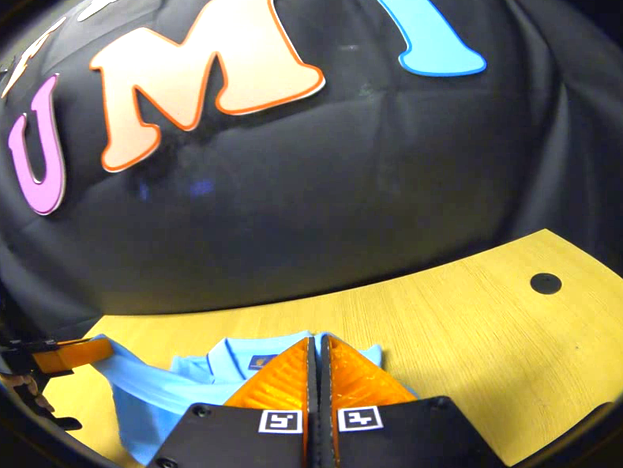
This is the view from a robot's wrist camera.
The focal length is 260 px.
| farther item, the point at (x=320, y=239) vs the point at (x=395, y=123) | point at (x=320, y=239) |
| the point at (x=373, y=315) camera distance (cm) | 34 |
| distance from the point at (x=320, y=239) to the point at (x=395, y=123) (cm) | 22 |
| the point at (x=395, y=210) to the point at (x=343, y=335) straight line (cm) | 22 |
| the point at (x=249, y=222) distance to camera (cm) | 35 |
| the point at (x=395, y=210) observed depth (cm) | 36 |
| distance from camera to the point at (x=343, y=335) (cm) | 32 |
